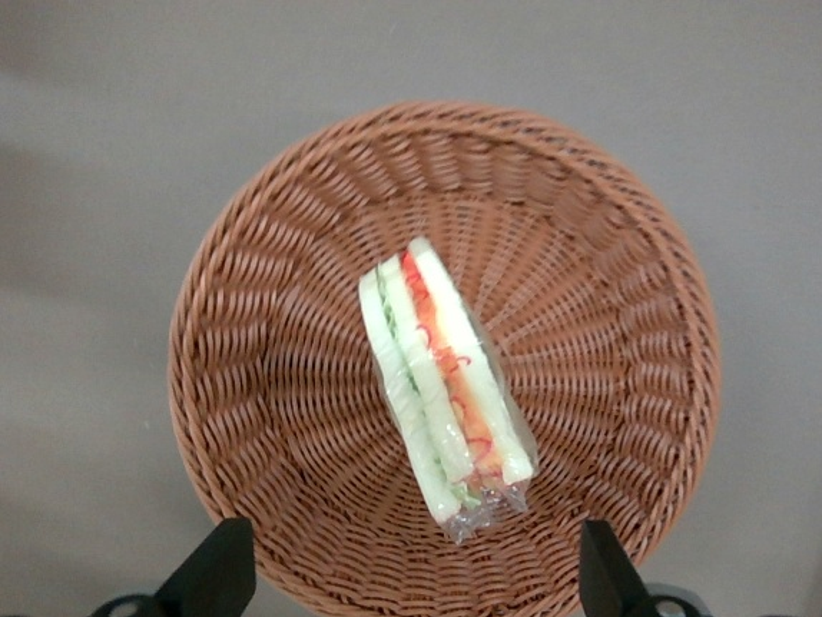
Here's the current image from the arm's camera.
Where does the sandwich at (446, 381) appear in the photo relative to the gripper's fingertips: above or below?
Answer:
Above
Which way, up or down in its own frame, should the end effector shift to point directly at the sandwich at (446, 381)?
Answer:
Up
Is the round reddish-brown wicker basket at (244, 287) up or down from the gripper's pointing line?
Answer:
Up
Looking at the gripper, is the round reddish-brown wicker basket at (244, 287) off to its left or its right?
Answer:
Left
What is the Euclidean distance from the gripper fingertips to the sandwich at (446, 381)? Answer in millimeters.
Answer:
~91 millimeters
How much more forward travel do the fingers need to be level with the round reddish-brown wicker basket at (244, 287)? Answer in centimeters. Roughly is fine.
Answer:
~16 centimeters
